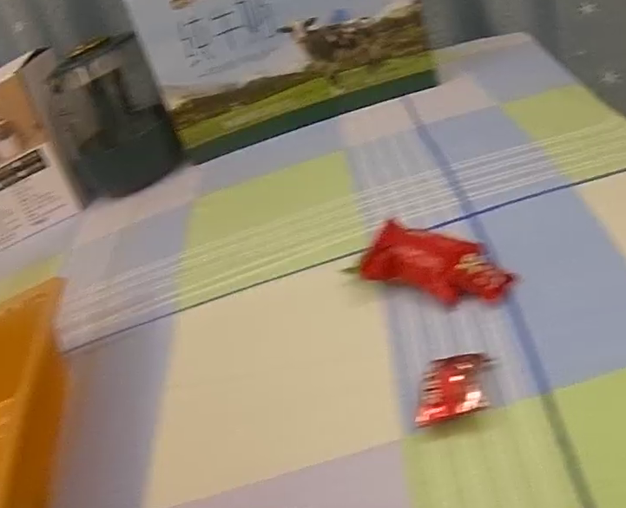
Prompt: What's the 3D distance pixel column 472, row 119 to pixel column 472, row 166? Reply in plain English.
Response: approx 9.1 cm

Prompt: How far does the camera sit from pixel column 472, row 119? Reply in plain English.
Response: Approximately 56.9 cm.

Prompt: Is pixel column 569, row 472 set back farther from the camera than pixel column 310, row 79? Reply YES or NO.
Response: NO

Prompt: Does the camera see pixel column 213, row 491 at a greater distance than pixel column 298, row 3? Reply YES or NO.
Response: NO

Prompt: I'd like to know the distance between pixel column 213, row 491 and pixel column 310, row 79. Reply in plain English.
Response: Roughly 45.6 cm in a straight line.

